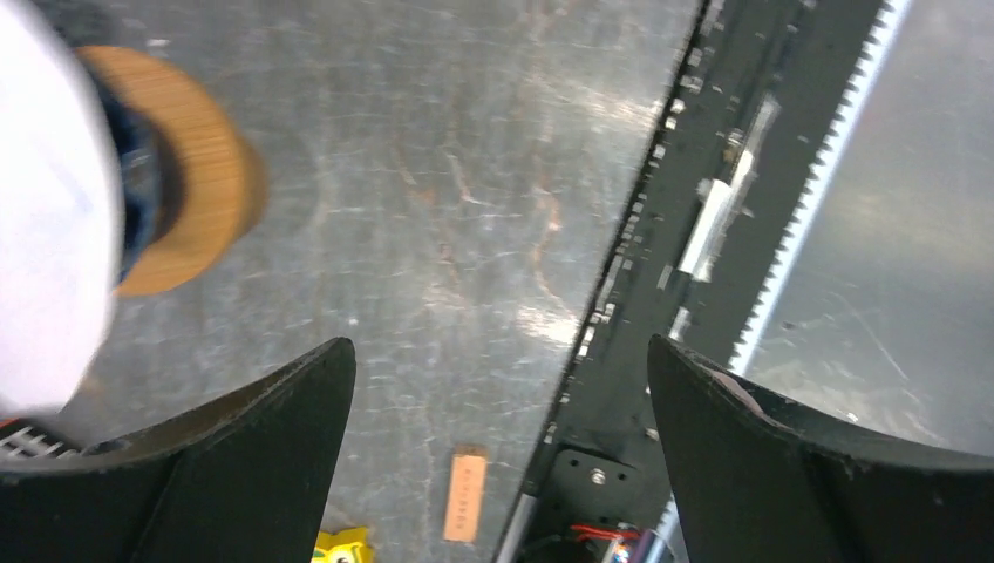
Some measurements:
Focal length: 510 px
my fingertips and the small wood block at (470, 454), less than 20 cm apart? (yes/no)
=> no
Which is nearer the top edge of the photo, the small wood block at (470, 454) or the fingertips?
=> the fingertips
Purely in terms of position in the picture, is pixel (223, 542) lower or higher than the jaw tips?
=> lower
